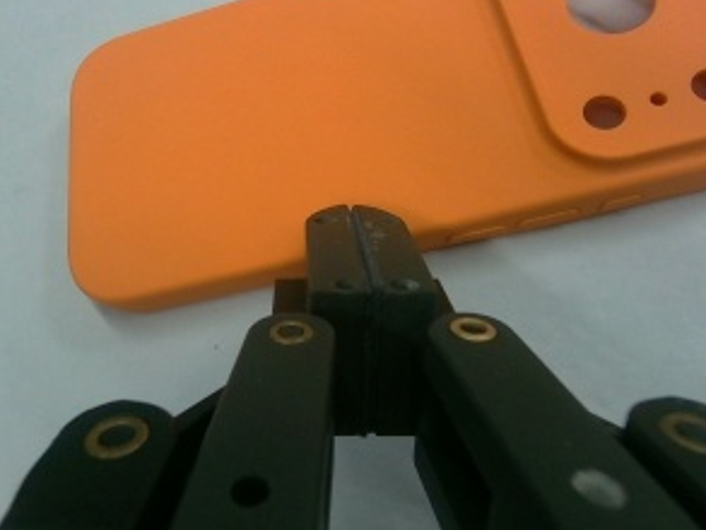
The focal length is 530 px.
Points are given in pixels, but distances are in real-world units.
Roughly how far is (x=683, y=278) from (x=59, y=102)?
0.526 feet

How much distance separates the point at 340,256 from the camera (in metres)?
0.083

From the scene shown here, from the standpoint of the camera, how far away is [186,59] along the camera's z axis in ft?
0.388

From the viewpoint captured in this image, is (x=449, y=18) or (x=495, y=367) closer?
(x=495, y=367)

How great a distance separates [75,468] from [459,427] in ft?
0.139

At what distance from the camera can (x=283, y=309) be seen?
3.38 inches

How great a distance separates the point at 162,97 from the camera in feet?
0.380

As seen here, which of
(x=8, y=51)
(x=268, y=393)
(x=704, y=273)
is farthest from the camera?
(x=8, y=51)

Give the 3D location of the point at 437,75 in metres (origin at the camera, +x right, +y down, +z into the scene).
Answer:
(0.018, -0.041, 0.115)

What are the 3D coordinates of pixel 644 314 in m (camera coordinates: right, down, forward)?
(0.055, 0.009, 0.104)

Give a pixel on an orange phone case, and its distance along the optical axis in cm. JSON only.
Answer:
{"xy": [307, 128], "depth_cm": 10.5}

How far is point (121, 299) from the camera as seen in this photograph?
108 mm

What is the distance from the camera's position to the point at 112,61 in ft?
0.404

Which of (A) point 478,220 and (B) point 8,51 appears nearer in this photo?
(A) point 478,220

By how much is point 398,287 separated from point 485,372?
1.7 centimetres

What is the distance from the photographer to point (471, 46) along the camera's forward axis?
116mm

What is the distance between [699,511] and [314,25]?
0.108 meters

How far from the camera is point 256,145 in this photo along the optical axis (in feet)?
0.345
